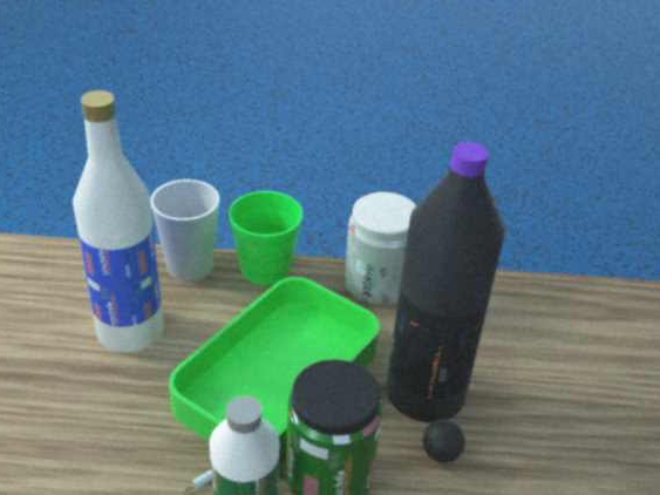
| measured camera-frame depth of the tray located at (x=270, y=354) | 94.0 cm |
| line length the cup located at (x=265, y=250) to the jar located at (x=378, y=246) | 13.5 cm |
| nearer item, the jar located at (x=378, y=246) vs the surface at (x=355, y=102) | The jar located at (x=378, y=246) |
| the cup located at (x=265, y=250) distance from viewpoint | 98.5 cm |
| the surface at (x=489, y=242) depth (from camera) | 73.8 cm |
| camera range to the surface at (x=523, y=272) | 107.7 cm |
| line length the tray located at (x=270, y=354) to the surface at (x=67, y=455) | 24.0 cm |
